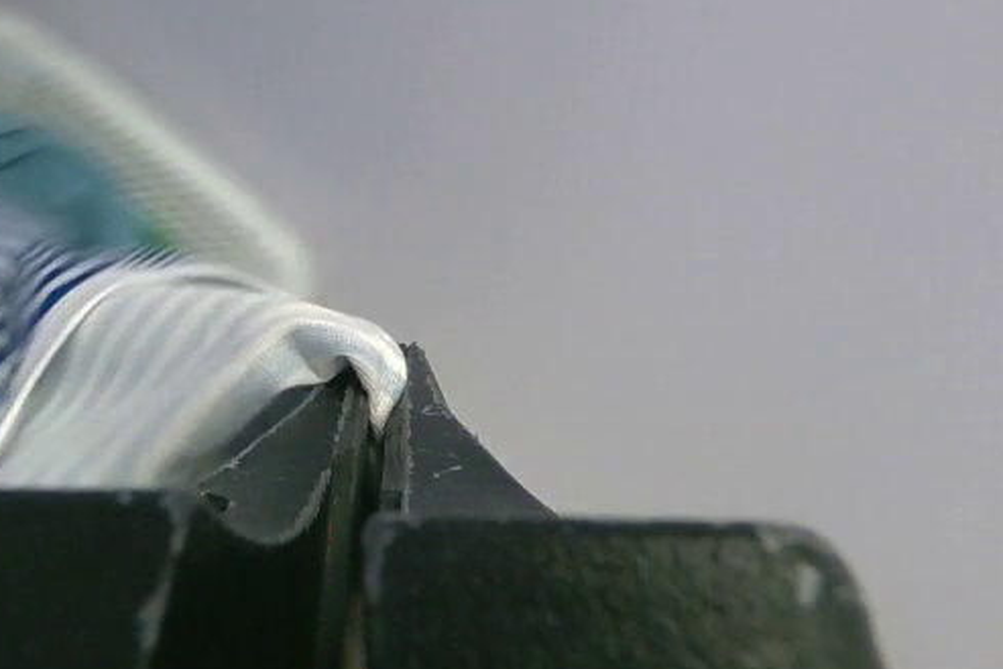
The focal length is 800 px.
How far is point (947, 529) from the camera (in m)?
0.489
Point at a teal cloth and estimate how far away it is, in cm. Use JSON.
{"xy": [7, 157], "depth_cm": 46.2}
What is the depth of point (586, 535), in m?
0.033
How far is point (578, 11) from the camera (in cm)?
34.7
